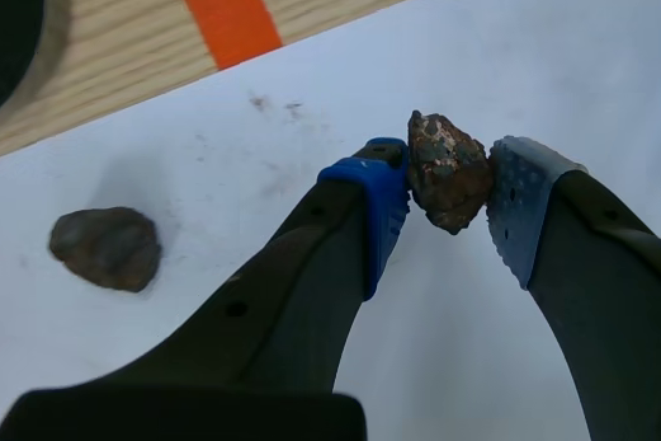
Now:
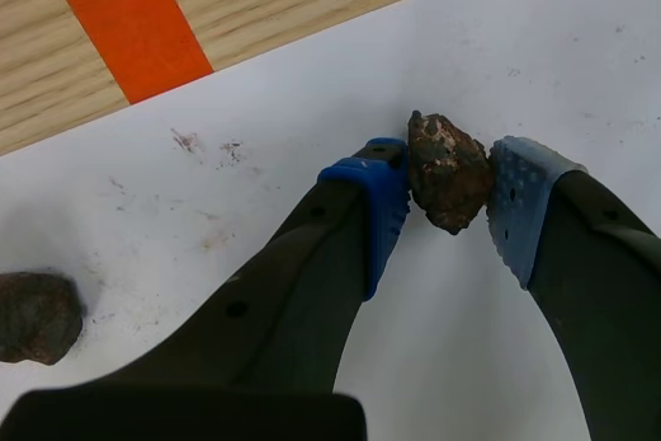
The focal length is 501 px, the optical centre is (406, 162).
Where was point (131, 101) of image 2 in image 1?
[219, 67]
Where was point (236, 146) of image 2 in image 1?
[297, 106]
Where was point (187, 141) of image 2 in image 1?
[259, 101]
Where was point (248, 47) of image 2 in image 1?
[310, 28]
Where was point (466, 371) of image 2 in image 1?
[482, 313]
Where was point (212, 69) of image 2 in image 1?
[282, 43]
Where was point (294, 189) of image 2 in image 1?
[341, 143]
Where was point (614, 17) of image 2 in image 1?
[579, 7]
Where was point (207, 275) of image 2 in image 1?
[266, 219]
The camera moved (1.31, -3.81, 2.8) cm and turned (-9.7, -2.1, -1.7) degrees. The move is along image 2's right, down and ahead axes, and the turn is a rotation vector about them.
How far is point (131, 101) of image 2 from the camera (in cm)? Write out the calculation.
Match in image 1: (219, 67)
Lens distortion: small
Corrected for the turn = (219, 67) rotated by (9.7, 2.1, 1.7) degrees = (235, -28)
Parallax in y = -28 - 101 = -129 px
Pixels from centre = -28 - 162 = -190 px
Depth = (focal length * move down - pixels from centre * move ahead) / parallax = (501 * (-3.81) - (-190) * 2.8) / (-129) = (-1908.81 - (-532)) / (-129) = -1376.81 / (-129) = 10.7 cm
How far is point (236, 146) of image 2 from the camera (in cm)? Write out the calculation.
Match in image 1: (297, 106)
Lens distortion: small
Corrected for the turn = (297, 106) rotated by (9.7, 2.1, 1.7) degrees = (316, 15)
Parallax in y = 15 - 146 = -131 px
Pixels from centre = 15 - 162 = -147 px
Depth = (focal length * move down - pixels from centre * move ahead) / parallax = (501 * (-3.81) - (-147) * 2.8) / (-131) = (-1908.81 - (-411.6)) / (-131) = -1497.21 / (-131) = 11.4 cm
